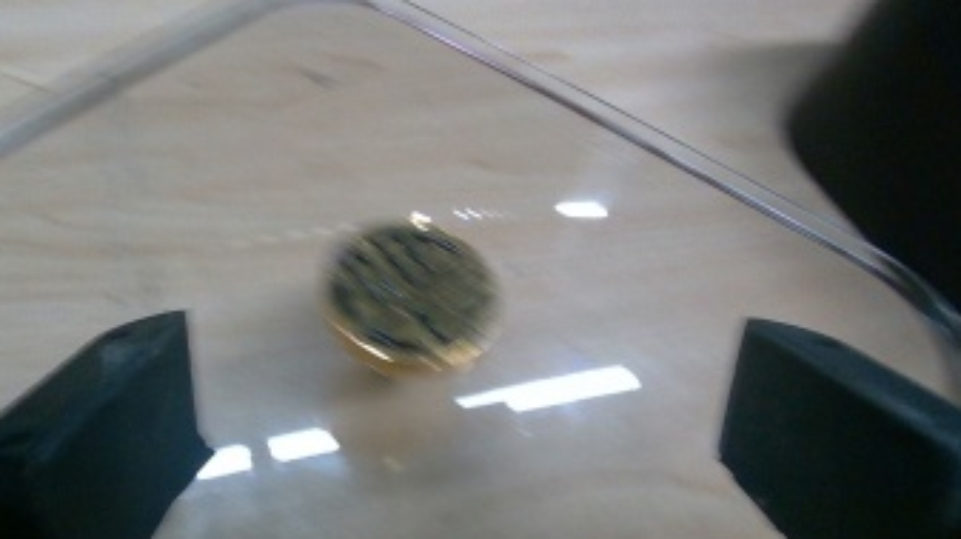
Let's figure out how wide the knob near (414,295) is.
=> 32 mm
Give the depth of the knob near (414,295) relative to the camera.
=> 114 mm
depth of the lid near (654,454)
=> 141 mm
